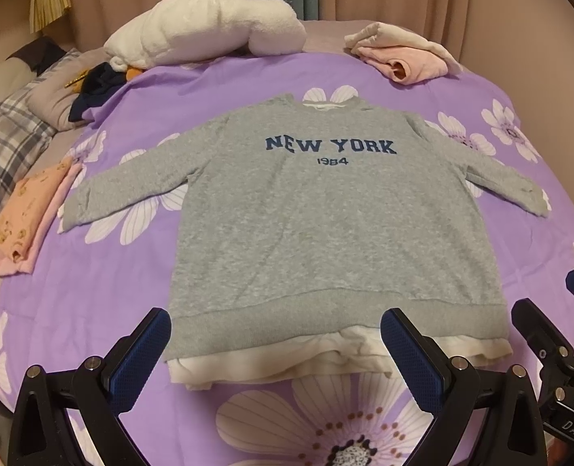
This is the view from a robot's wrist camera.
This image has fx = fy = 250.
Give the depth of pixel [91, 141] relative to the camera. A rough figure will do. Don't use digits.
Forty-four centimetres

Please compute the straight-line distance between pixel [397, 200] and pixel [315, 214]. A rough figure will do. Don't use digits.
Twelve centimetres

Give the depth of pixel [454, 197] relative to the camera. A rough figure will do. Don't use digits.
Thirty-one centimetres

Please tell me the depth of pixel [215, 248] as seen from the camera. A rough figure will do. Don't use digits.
Twenty-six centimetres

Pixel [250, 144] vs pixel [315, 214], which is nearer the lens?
Pixel [315, 214]

